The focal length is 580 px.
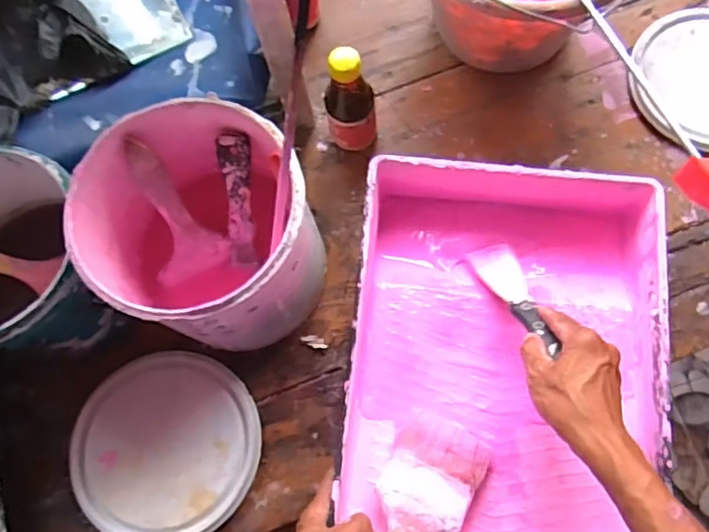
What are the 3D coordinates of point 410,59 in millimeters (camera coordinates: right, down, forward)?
(68, -248, 697)

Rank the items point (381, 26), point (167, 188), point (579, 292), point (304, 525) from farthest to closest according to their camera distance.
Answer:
1. point (381, 26)
2. point (579, 292)
3. point (167, 188)
4. point (304, 525)

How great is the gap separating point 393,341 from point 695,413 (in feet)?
3.462

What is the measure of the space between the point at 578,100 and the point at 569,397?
1.317 ft

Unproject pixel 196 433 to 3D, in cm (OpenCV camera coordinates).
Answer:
(-15.7, 16.8, 58.5)

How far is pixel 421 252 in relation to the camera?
0.602m

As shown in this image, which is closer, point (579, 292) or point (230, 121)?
point (230, 121)

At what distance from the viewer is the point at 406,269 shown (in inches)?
23.15

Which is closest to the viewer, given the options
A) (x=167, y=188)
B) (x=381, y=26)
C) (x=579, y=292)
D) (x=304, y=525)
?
(x=304, y=525)

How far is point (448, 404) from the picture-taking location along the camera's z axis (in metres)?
0.529

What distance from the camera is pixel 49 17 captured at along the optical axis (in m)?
0.658

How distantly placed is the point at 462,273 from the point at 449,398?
131 mm

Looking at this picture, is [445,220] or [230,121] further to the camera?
[445,220]

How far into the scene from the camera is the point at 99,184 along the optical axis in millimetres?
486

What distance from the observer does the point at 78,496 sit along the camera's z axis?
1.868 ft

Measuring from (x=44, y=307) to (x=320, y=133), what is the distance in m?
0.344

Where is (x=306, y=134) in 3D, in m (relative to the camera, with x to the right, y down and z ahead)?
(-0.054, -0.150, 0.669)

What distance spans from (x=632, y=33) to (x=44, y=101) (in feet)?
2.203

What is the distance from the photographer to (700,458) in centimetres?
123.0

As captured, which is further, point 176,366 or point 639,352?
point 176,366

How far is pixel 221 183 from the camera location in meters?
0.533

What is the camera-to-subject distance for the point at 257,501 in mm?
562

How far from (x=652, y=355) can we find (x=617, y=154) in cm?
24.6
